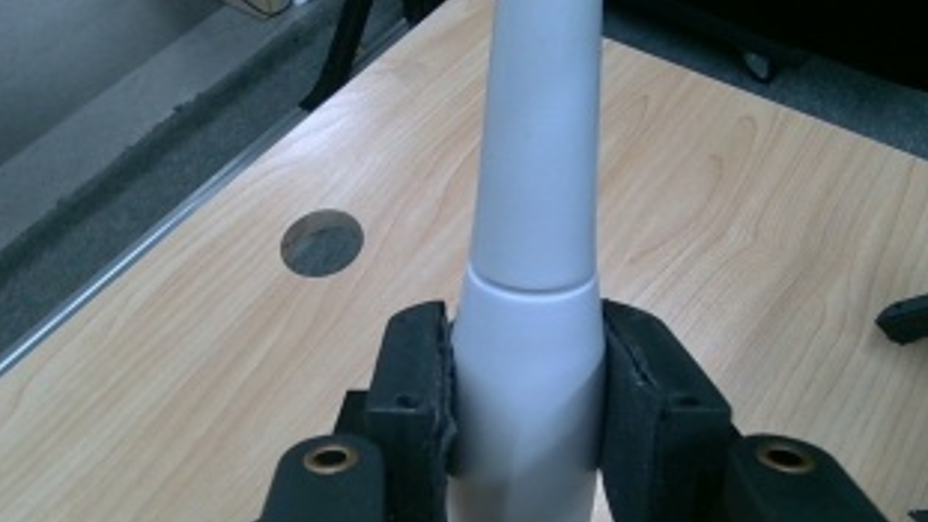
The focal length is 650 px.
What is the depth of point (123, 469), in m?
0.319
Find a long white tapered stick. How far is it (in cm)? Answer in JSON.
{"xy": [529, 317], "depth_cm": 8.3}
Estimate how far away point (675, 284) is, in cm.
34.7
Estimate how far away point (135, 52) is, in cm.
142.2
